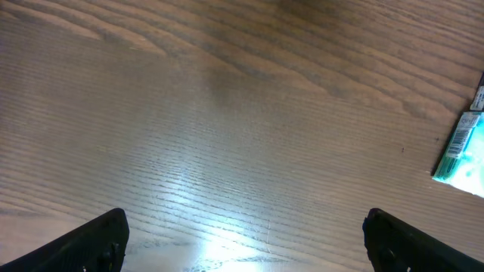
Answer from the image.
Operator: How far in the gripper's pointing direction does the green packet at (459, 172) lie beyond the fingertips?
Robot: 125 mm.
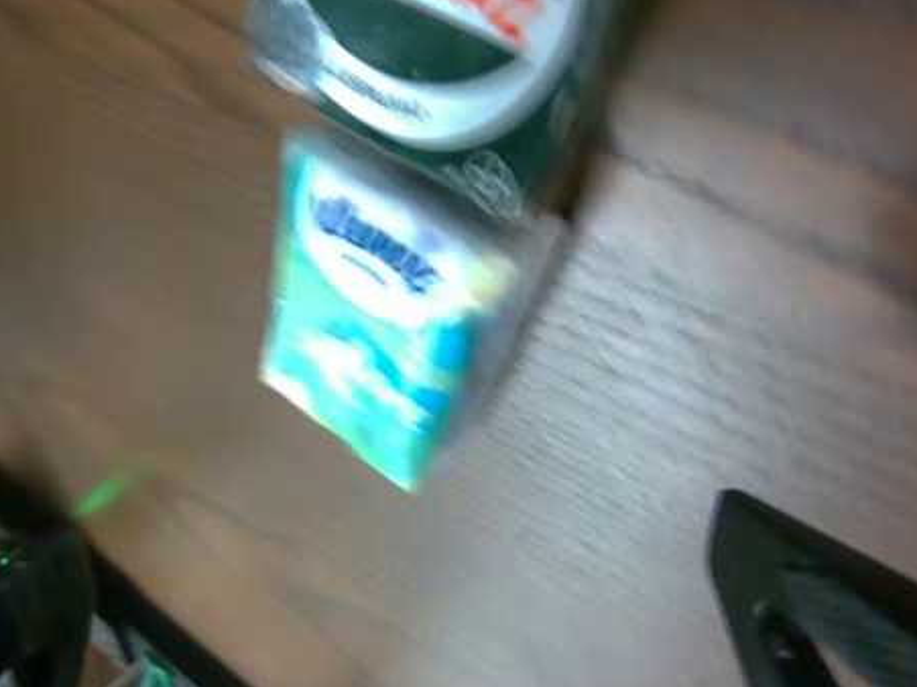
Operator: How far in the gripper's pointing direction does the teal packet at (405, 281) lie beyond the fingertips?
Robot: 44 mm.
